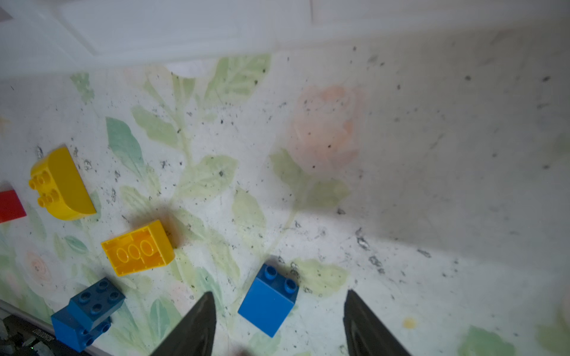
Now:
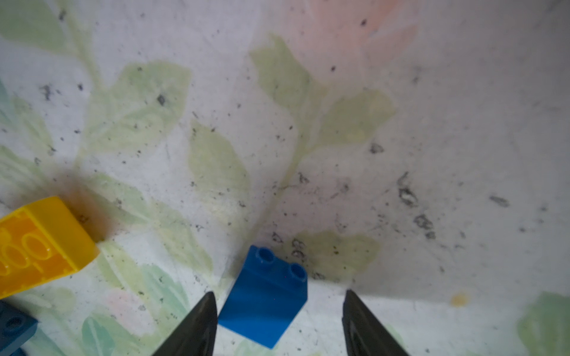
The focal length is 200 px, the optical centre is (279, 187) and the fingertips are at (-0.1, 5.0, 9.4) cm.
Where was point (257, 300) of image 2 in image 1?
[265, 298]
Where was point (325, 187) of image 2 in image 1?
[311, 231]
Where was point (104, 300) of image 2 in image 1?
[169, 288]
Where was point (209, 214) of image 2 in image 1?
[240, 239]
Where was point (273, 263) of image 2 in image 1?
[275, 277]
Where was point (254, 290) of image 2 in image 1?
[263, 294]
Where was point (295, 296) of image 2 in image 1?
[287, 301]
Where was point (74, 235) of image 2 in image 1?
[165, 243]
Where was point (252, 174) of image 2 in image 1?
[267, 218]
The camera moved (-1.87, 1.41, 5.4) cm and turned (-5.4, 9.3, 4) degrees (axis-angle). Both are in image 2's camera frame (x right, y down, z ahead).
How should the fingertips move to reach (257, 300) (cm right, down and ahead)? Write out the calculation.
Match in image 1: (265, 298)
Lens distortion: small, but non-square pixels can throw off triangulation
Depth ≈ 8.9 cm
Right of the camera ≈ -1.0 cm
Down from the camera ≈ 4.7 cm
From the fingertips = (right, down, depth) − fingertips = (-1.0, 4.7, 8.9) − (-0.1, 5.0, 9.4) = (-0.9, -0.3, -0.5) cm
Would the fingertips close on that exact spot? yes
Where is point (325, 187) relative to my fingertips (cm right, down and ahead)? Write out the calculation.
Match in image 1: (311, 231)
Lens distortion: small
With the camera's turn undone = (311, 231) rotated by (5.4, -9.3, -4) degrees = (280, 210)
Parallax in x = 280 − 325 = -45 px
Pixels from centre = 280 − 279 = 1 px
Depth = (focal length × move right − pixels from centre × move ahead) ÷ parallax = (200 × (-1.87) − 1 × 5.4) ÷ (-45) = (-374 − 5.4) ÷ (-45) = -379.4 ÷ (-45) = 8.4 cm
Right of the camera = (x − centre x) × depth ÷ focal length = (325 − 279) × 8.4 ÷ 200 = 1.9 cm
Down from the camera = (y − centre y) × depth ÷ focal length = (187 − 187) × 8.4 ÷ 200 = 0.0 cm
From the fingertips = (right, down, depth) − fingertips = (1.9, 0.0, 8.4) − (-0.1, 5.0, 9.4) = (2.0, -5.0, -1.0) cm
Would the fingertips close on that exact spot? no
